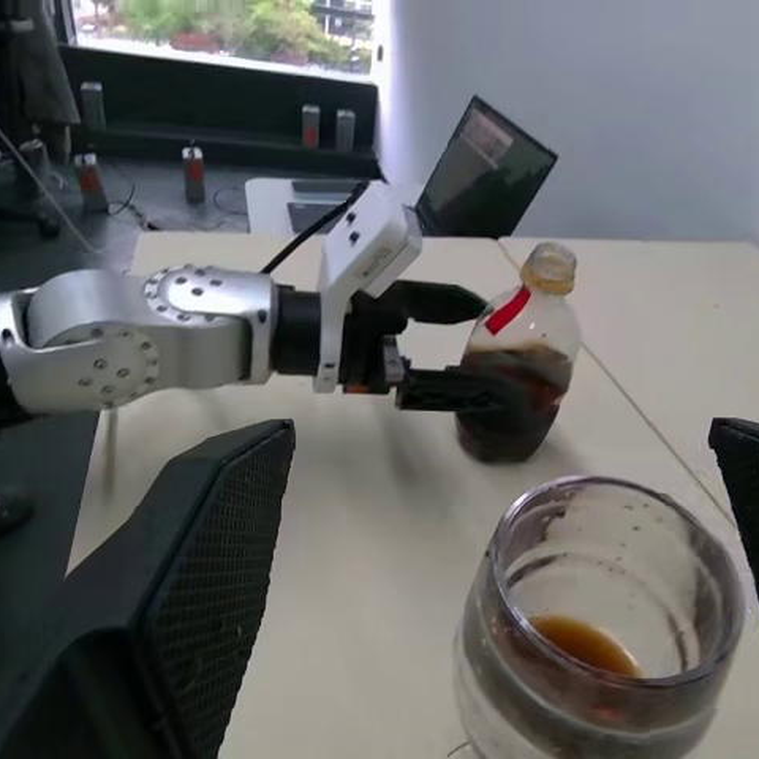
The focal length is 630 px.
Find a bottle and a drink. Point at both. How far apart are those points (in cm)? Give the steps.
Bottle: at (527, 339), depth: about 36.9 cm
Drink: at (513, 434), depth: about 39.9 cm
Gap across the image: about 5.9 cm
Depth gap = 39.9 - 36.9 = 3.0 cm
Total distance = sqrt(gap across the image^2 + depth gap^2) = sqrt(5.9^2 + 3.0^2) = 6.6 cm
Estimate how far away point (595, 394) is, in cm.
50.0
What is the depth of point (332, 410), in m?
0.431
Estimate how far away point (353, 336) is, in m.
0.343
